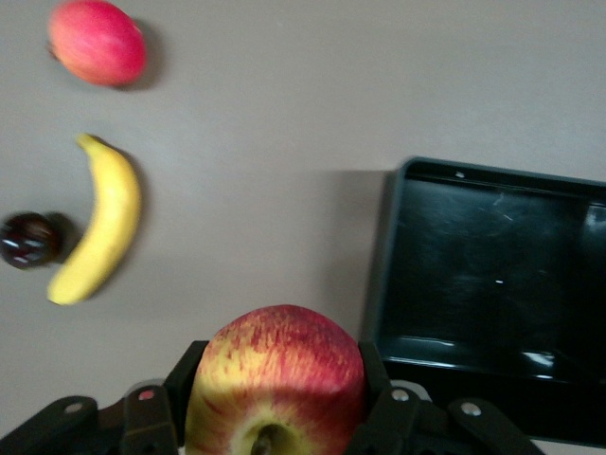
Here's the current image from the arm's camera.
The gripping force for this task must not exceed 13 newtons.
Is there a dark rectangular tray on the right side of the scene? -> Yes, a dark rectangular tray is on the right side.
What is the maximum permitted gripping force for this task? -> 13 newtons
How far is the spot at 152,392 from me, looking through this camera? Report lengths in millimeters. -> 114 millimeters.
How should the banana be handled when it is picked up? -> It should be grasped gently around its middle to avoid bruising it.
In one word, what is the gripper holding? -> Apple
